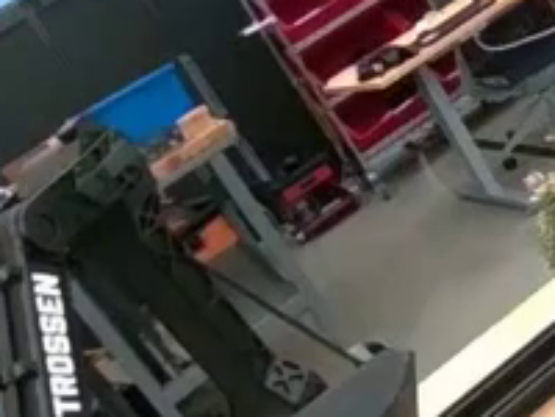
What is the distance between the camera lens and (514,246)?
10.388 feet

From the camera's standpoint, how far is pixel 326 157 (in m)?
4.719

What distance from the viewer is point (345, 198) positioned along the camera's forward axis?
4674mm

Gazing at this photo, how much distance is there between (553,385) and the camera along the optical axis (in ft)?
2.545

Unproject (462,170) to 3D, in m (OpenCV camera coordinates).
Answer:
(0.904, -0.182, 4.284)

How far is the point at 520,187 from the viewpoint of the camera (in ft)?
12.136

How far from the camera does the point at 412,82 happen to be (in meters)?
3.778

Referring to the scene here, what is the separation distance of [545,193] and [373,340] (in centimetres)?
262.3

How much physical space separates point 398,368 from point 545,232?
587 millimetres

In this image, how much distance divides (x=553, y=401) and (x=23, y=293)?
45.2cm

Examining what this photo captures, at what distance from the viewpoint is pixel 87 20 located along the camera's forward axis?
4.562 metres

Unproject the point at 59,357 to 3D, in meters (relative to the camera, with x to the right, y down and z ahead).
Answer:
(-0.126, 0.090, 0.577)

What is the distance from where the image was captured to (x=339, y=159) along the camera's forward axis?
15.452ft

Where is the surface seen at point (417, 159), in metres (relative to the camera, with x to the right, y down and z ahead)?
(0.758, -0.257, 4.733)

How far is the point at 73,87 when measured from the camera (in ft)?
14.970
